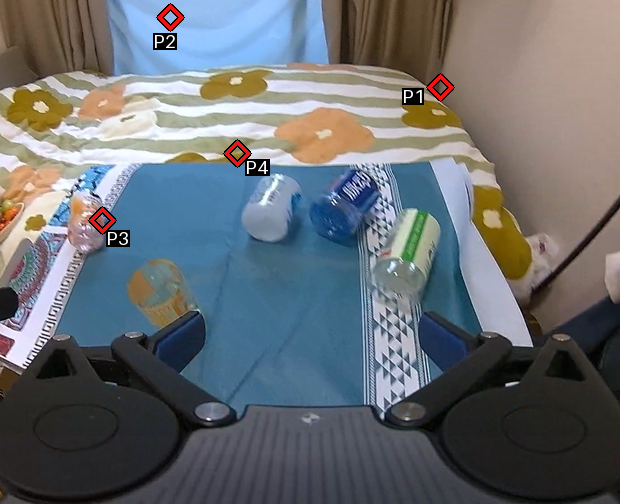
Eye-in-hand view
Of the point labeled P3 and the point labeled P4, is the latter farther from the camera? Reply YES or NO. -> YES
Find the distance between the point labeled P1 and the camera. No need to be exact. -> Roughly 54 inches
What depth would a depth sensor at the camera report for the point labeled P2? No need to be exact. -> Roughly 50 inches
